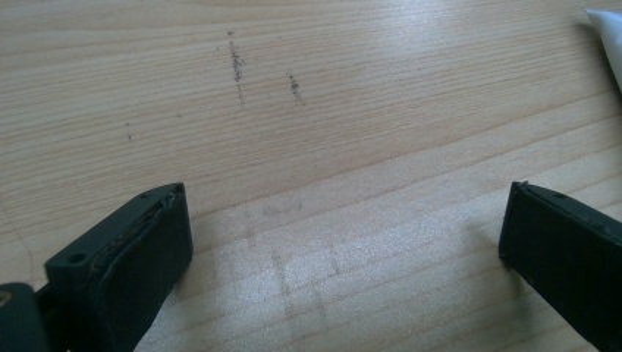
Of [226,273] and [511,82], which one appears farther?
[511,82]

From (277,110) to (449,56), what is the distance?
75 mm

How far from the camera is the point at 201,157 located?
11.2 cm

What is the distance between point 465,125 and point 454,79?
22mm

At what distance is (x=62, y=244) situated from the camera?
0.10 meters

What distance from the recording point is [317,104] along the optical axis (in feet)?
0.40

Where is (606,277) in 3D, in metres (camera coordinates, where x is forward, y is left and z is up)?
(0.058, -0.054, -0.019)

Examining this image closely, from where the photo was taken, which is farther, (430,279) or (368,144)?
(368,144)

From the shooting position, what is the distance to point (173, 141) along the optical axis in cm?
11.5

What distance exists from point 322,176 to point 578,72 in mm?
114

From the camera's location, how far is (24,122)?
0.12 m

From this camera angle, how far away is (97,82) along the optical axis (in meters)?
0.13

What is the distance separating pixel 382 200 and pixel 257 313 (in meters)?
0.05

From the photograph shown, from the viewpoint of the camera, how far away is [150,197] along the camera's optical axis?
2.96 inches

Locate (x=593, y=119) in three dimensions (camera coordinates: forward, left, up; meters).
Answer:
(0.117, -0.104, 0.021)

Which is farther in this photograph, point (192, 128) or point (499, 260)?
point (192, 128)

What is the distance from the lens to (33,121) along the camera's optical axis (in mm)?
120
